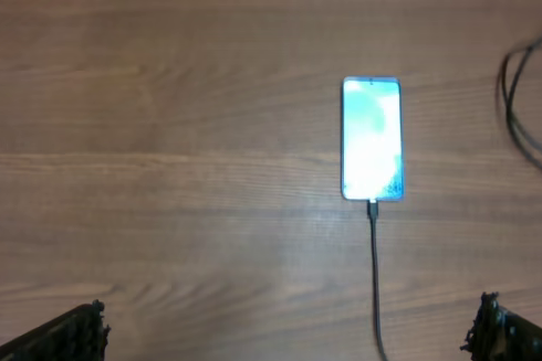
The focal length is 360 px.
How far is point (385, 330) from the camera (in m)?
0.420
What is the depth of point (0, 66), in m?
0.472
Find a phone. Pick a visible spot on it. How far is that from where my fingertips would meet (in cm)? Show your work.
Where the fingertips would meet: pixel (275, 326), depth ≈ 9.5 cm
Phone: pixel (372, 123), depth ≈ 45.4 cm
Forward = object depth − fingertip depth = 45.4 − 9.5 = 35.9 cm
Right of the fingertips ≈ 11.9 cm
Down from the fingertips ≈ -13.0 cm
Straight-line distance = √(forward² + right² + down²) = √(35.9² + 11.9² + (-13.0)²) = 40.0 cm
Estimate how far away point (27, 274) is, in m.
0.426
